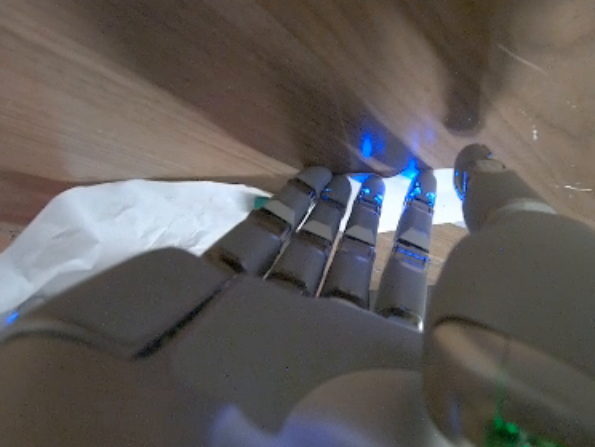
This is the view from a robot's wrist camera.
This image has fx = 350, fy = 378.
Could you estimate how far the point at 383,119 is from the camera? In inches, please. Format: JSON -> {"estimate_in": 6.1}
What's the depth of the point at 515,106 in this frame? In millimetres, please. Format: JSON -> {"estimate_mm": 138}
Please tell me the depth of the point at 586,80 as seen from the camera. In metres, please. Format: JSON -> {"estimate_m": 0.119}
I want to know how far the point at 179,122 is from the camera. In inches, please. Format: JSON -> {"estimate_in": 6.7}
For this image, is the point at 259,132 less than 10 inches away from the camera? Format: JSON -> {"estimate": true}
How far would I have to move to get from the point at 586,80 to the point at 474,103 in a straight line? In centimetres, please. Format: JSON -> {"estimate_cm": 4.3}
